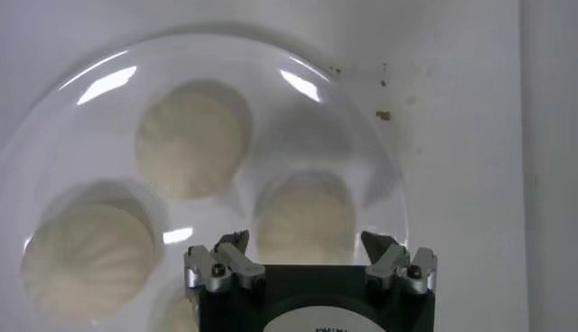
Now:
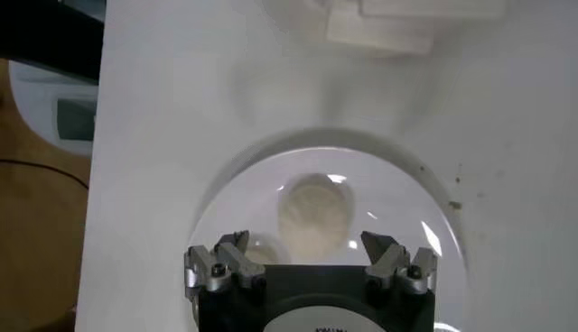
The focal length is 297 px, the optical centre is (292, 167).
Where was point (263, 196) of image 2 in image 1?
[109, 113]
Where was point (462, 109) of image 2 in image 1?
out of view
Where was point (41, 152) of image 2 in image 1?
out of view
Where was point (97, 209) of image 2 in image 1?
out of view
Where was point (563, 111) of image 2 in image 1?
out of view
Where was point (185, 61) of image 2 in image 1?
out of view
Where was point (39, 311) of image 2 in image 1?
out of view
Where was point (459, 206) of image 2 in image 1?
[388, 115]
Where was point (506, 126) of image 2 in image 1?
[434, 13]
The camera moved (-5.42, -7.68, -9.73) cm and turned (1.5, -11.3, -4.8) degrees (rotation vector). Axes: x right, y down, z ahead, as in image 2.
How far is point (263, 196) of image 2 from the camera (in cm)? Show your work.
In image 1: (109, 113)
Lens distortion: small
Corrected for the turn = (109, 113) rotated by (-1.5, 11.3, 4.8) degrees = (187, 114)
Parallax in y = 114 − 196 = -82 px
Pixels from centre = 114 − 167 = -53 px
Depth = (focal length × move down − pixels from centre × move ahead) ÷ parallax = (297 × (-7.68) − (-53) × (-9.73)) ÷ (-82) = (-2280.96 − 515.69) ÷ (-82) = -2796.65 ÷ (-82) = 34.1 cm
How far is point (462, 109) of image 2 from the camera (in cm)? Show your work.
In image 1: out of view, so can't triangulate
Estimated depth ≈ 34.8 cm
